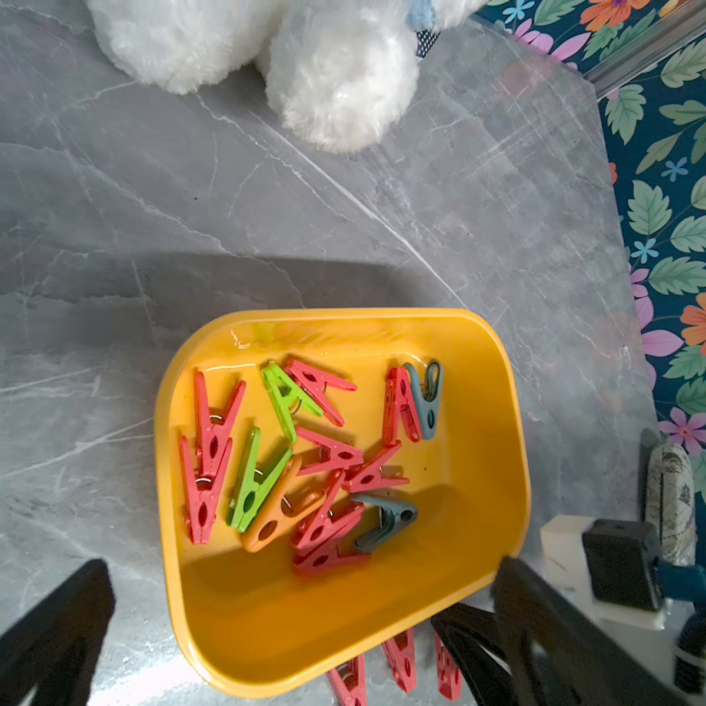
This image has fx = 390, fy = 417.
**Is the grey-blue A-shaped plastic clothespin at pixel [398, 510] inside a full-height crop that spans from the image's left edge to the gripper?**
No.

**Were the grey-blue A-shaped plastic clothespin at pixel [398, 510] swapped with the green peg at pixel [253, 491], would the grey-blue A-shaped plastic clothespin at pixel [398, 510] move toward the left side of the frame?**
Yes.

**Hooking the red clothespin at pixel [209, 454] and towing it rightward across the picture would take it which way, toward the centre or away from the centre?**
Toward the centre.

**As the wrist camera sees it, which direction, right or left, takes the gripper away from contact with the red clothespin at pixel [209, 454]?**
Right.

